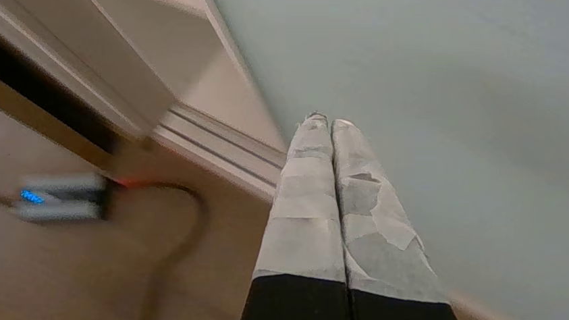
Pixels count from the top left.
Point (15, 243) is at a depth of 1.158 m.
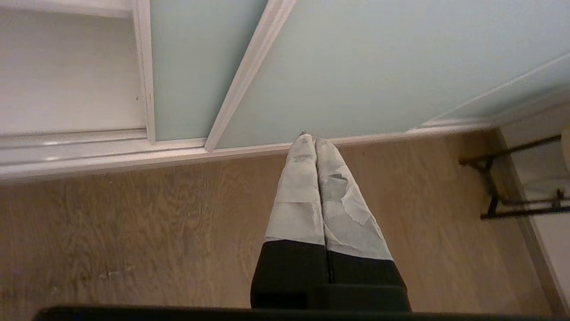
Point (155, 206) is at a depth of 0.899 m.
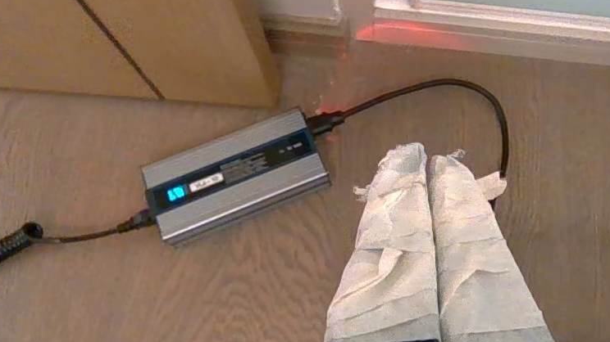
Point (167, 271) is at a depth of 0.749 m.
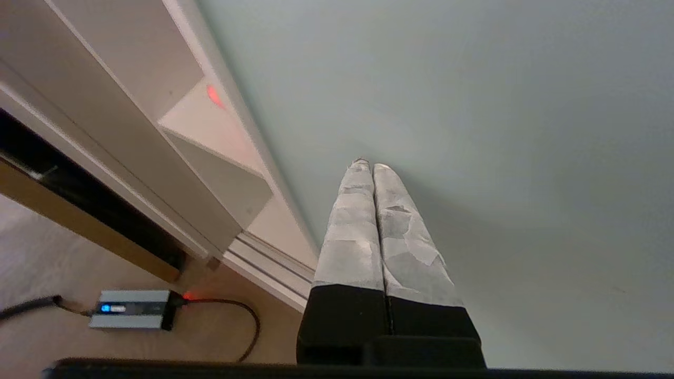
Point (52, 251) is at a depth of 1.191 m.
